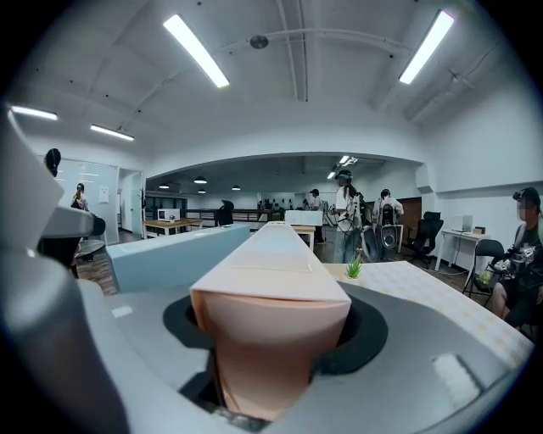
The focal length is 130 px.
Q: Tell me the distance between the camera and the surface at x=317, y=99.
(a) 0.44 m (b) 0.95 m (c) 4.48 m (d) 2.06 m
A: d
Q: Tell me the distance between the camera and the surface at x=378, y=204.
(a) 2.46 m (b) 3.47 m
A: a
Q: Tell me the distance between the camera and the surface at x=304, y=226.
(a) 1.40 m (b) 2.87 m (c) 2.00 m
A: c
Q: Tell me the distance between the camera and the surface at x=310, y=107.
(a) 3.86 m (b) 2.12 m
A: b
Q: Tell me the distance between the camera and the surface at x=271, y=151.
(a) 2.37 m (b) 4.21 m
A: a
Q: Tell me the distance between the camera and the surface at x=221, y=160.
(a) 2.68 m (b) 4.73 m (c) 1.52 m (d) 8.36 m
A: a
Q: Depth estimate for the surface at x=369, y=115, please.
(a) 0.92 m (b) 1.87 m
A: b
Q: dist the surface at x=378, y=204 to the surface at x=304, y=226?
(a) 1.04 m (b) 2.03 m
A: b
